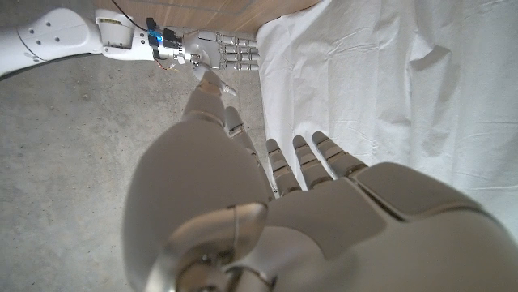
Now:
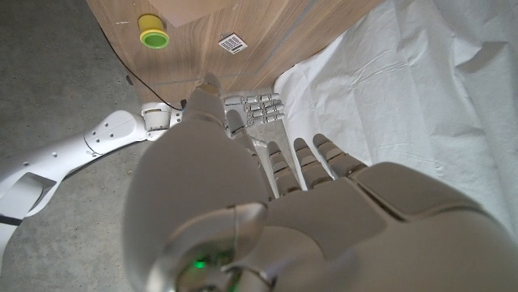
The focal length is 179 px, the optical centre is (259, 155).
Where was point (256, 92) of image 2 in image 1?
[236, 35]
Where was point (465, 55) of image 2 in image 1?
[419, 53]
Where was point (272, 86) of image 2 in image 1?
[254, 34]
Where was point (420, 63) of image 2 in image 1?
[387, 50]
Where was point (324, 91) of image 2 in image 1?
[303, 54]
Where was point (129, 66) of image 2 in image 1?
out of view
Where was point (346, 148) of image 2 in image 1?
[311, 117]
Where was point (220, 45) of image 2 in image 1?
out of view
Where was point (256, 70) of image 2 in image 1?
[238, 11]
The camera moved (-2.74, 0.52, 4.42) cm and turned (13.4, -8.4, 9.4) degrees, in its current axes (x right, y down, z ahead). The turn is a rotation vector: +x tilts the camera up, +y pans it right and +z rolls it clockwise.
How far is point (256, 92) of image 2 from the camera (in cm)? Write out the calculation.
Match in image 1: (236, 35)
Lens distortion: small, but non-square pixels can throw off triangulation
Depth ≈ 108.9 cm
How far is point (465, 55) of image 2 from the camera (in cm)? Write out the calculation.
Match in image 1: (419, 53)
Lens distortion: small, but non-square pixels can throw off triangulation
Depth ≈ 42.5 cm
